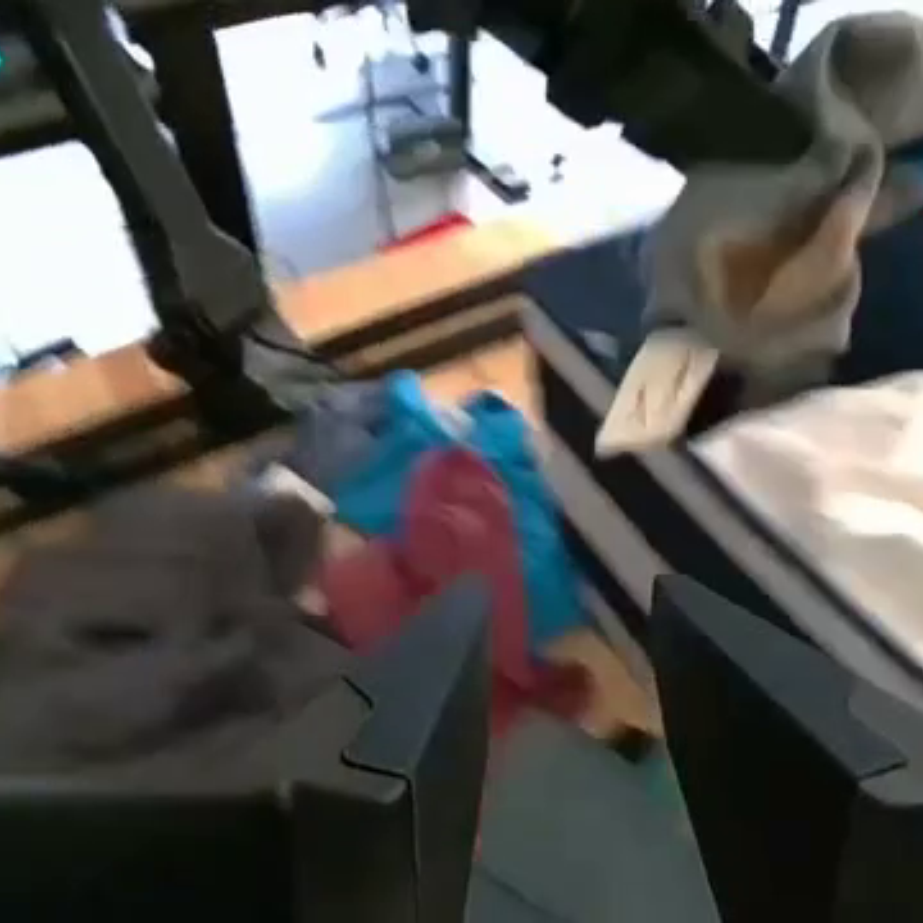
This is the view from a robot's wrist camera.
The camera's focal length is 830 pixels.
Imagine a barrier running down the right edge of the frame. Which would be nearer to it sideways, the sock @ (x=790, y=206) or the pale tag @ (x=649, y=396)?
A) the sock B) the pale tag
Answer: A) the sock
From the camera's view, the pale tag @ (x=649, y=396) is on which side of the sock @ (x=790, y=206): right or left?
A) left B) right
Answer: A) left
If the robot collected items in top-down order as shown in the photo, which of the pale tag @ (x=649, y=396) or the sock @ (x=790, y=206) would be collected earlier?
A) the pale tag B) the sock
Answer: B) the sock
